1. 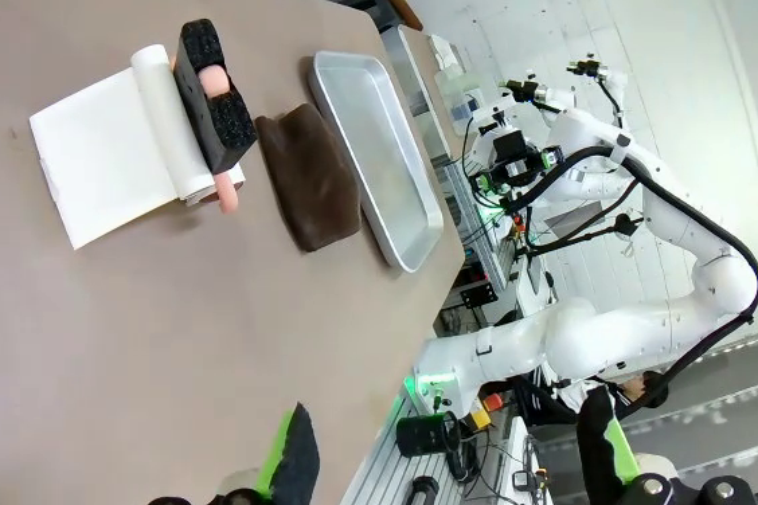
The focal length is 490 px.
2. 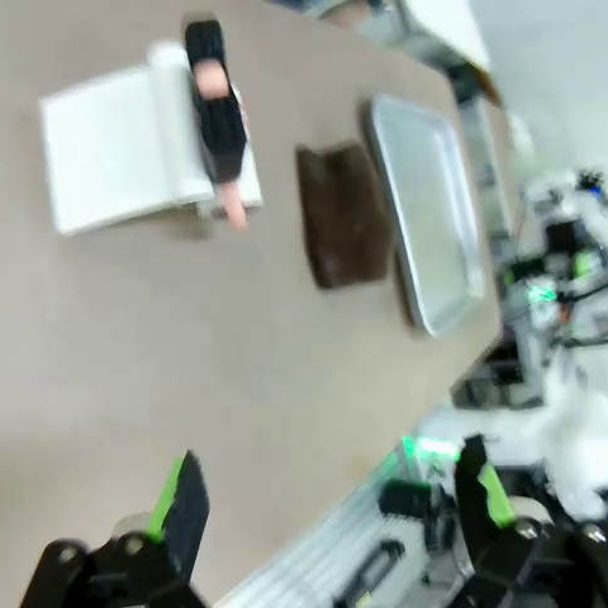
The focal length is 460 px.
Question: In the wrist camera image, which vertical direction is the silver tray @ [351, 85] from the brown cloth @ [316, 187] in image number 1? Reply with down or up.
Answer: Up.

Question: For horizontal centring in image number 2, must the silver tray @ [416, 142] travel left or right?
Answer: Left.

